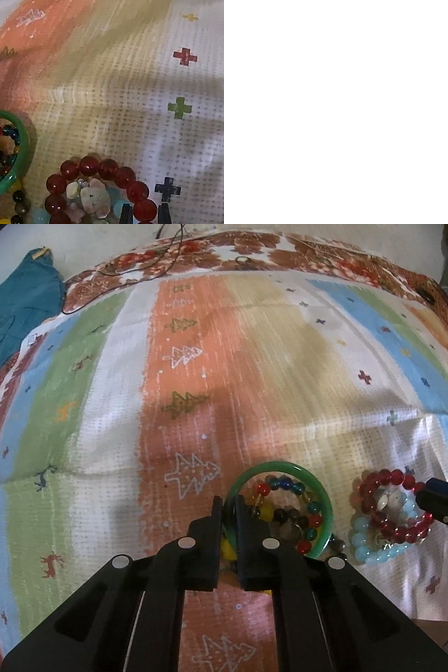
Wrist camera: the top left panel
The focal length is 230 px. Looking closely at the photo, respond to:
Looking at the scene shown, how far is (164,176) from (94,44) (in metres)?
0.136

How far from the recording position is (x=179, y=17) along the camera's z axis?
0.219 m

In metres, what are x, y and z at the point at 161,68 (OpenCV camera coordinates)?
(0.038, -0.035, 0.182)

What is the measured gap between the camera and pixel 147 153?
148 mm

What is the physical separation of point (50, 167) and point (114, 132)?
0.052 meters

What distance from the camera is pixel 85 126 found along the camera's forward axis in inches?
6.62

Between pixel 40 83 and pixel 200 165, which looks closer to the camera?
pixel 200 165

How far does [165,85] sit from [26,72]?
12.9cm

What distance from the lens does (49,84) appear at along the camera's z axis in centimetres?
19.5

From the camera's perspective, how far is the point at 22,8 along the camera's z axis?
0.284 meters

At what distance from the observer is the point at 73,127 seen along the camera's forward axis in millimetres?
170

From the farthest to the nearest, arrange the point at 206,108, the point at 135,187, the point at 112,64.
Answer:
the point at 112,64 > the point at 206,108 > the point at 135,187

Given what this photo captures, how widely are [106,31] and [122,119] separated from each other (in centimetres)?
10.4

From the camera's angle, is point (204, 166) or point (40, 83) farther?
point (40, 83)

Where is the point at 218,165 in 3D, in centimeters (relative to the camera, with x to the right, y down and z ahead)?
(6.7, 3.3, 13.4)

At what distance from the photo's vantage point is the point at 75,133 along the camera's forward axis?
16.7 centimetres

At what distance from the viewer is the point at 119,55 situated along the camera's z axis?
0.197 metres

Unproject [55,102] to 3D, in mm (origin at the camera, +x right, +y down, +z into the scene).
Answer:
(-46, -9, 185)

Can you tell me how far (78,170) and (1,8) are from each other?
293mm

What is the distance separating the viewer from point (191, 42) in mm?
196

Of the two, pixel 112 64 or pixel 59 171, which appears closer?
pixel 59 171

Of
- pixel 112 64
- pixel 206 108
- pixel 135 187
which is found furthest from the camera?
pixel 112 64

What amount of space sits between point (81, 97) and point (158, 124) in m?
0.063
